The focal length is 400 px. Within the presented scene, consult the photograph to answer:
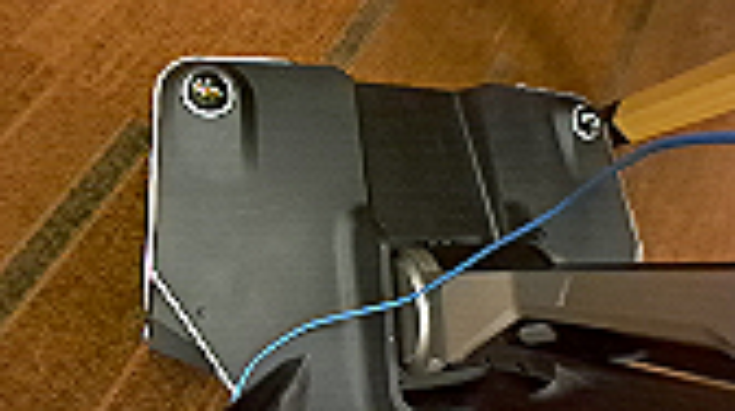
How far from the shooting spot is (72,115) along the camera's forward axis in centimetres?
64.5

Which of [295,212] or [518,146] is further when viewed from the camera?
[518,146]

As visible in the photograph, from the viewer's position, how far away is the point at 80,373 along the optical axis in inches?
23.58

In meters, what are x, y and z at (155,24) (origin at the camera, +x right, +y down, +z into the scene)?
(-0.377, -0.324, 0.705)

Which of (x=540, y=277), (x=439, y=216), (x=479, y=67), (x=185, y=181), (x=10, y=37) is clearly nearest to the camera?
(x=540, y=277)

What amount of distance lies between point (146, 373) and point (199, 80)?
47.7 cm

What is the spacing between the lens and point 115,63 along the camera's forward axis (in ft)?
2.218

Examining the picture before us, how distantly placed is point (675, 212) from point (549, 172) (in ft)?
2.545

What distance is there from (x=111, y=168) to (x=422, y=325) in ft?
1.888

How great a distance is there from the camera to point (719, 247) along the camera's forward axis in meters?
1.107

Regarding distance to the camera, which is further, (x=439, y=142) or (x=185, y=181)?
(x=439, y=142)

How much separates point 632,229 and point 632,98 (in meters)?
0.488

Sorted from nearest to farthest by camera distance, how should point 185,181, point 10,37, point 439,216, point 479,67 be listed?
point 185,181 → point 439,216 → point 10,37 → point 479,67

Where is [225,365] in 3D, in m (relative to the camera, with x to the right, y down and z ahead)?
(-0.134, 0.151, 0.375)

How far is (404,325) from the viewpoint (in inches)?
14.86

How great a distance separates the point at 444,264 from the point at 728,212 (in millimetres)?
1231

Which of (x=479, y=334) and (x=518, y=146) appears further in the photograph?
(x=518, y=146)

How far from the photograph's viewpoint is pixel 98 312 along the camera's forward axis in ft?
2.025

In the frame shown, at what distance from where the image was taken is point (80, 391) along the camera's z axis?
23.45 inches

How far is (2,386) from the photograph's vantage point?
568mm

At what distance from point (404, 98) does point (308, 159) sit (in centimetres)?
19.1

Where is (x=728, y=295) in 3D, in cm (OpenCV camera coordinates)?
(18.2, 4.5, 20.0)

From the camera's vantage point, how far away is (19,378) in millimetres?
576
